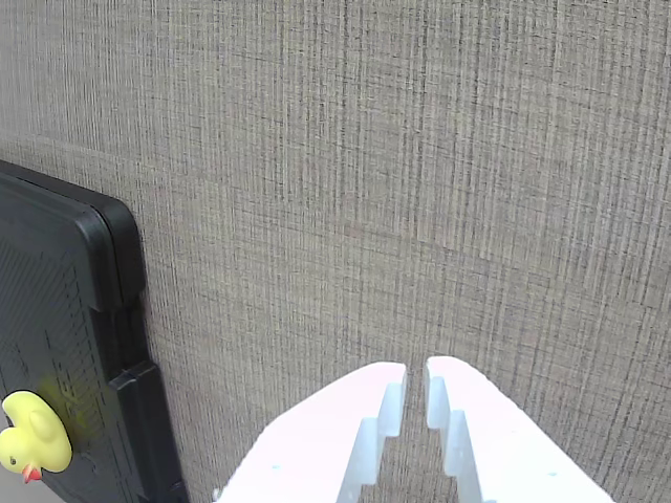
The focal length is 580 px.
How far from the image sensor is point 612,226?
103 mm

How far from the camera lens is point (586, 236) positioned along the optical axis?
0.10 metres

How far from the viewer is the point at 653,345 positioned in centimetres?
10.7

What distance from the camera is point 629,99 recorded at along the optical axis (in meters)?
0.09

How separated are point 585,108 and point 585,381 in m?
0.06

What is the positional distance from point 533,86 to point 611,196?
26mm

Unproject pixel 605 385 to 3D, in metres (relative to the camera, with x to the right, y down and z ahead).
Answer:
(0.050, 0.030, 0.115)

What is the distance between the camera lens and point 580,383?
0.12 m

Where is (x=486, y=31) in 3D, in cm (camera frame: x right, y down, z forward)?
(2.1, -4.1, 10.0)

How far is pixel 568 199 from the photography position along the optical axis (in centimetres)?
10.3

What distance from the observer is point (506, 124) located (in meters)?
0.10

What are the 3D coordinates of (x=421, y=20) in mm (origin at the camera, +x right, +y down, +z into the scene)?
(9, -45, 106)

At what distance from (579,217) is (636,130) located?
0.02 meters

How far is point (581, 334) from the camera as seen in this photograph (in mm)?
112

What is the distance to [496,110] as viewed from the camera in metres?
0.10
